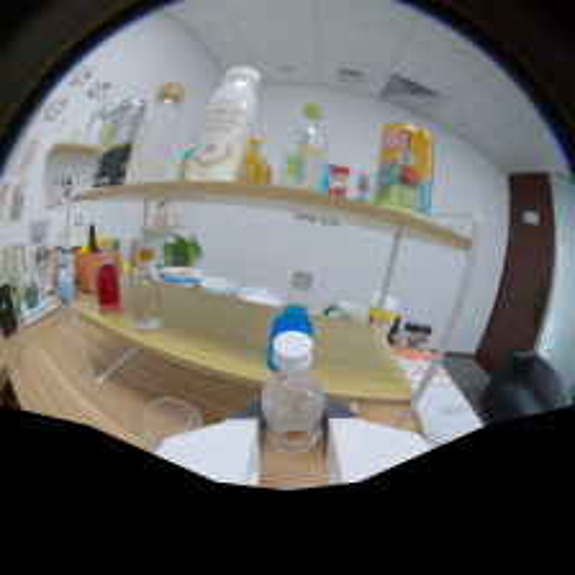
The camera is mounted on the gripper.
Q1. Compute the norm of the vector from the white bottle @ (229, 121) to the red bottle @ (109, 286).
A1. 0.247 metres

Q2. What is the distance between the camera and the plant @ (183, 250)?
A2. 1.358 metres

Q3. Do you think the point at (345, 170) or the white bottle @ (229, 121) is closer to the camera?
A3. the white bottle @ (229, 121)

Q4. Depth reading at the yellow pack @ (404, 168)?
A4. 0.148 metres

